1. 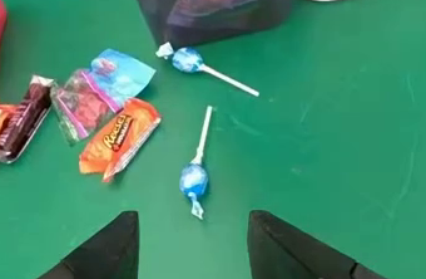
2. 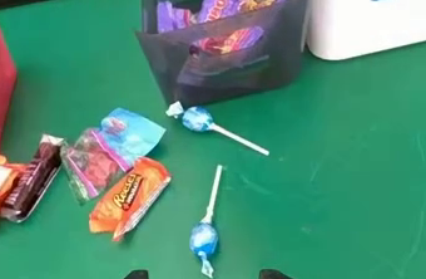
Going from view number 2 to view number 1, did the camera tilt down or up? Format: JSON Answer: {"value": "down"}
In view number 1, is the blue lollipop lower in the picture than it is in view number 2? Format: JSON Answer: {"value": "no"}
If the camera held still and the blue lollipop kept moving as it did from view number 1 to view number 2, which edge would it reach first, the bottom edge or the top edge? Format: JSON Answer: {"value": "the bottom edge"}
